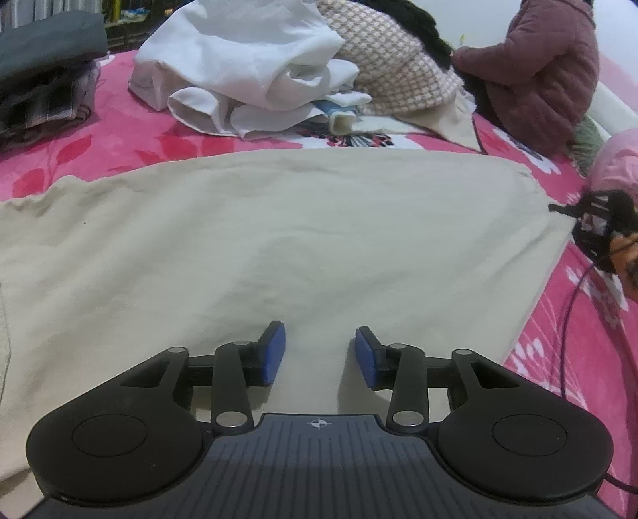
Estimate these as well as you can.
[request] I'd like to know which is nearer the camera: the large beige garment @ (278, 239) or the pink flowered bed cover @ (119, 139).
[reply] Of the two, the large beige garment @ (278, 239) and the pink flowered bed cover @ (119, 139), the one nearest the camera is the large beige garment.
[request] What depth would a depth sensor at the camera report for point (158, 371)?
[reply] Seen from the camera, point (158, 371) lies at a depth of 8.0 centimetres.
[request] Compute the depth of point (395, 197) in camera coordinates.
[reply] Point (395, 197) appears at a camera distance of 25.0 centimetres.
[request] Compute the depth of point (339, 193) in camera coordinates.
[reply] Point (339, 193) is at a depth of 23.5 centimetres.
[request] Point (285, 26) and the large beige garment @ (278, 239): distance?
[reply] The large beige garment @ (278, 239) lies at a distance from point (285, 26) of about 25.0 centimetres.
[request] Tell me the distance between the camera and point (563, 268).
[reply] The camera is separated from point (563, 268) by 27.2 centimetres.
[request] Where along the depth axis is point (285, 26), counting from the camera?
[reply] The camera is separated from point (285, 26) by 24.8 centimetres.
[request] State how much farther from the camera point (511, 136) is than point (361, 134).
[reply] The distance from the camera to point (511, 136) minus the distance to point (361, 134) comes out to 31.5 centimetres.
